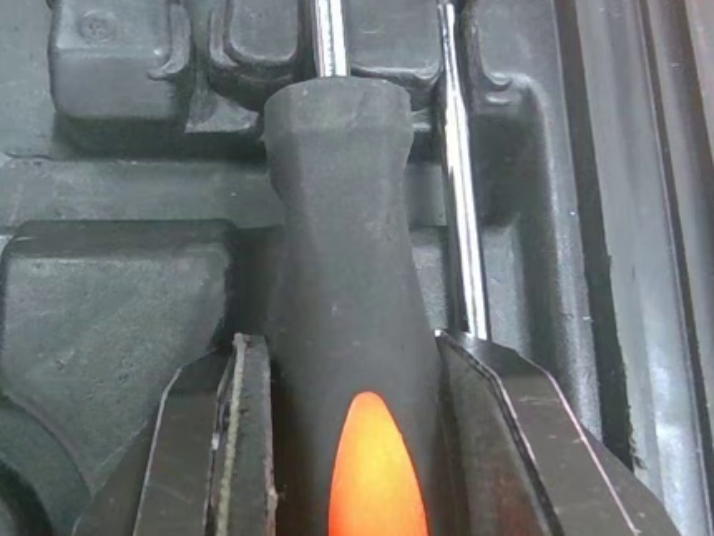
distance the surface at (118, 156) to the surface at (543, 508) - 9.0 centimeters.
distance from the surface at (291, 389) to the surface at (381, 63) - 6.0 centimeters.
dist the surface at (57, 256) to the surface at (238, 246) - 2.8 centimeters.
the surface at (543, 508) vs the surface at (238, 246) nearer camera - The surface at (543, 508).
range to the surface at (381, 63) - 11.2 centimeters.
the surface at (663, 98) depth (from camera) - 11.5 centimeters.
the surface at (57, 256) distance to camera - 9.7 centimeters.
